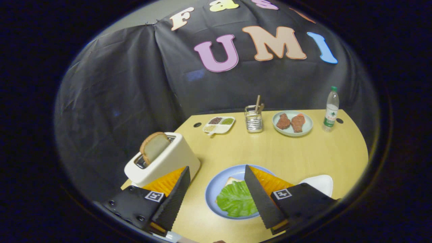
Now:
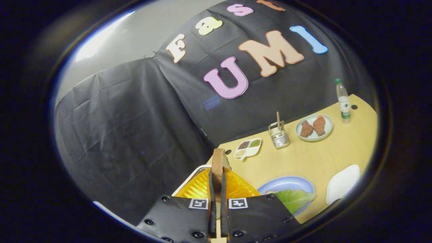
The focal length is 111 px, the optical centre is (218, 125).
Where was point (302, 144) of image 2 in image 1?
[276, 135]
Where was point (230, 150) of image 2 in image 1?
[200, 123]
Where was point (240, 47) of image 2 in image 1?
[244, 29]
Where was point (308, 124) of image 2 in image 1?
[286, 118]
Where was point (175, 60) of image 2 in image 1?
[173, 28]
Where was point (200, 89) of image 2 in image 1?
[187, 57]
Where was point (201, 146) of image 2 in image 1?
[172, 114]
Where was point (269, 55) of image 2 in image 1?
[270, 43]
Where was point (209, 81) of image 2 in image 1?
[198, 51]
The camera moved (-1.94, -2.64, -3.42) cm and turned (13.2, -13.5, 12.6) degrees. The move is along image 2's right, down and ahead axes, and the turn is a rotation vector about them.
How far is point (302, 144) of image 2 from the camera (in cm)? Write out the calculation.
Match in image 1: (276, 135)
Lens distortion: too large to triangulate
Depth by eye: about 38.8 cm
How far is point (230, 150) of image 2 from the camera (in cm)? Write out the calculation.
Match in image 1: (200, 123)
Lens distortion: small
With the camera's turn undone = (200, 123) rotated by (-13.2, 13.5, -12.6) degrees = (229, 150)
Parallax in x = 229 - 230 = -1 px, too small to triangulate
Depth by eye: about 73.6 cm
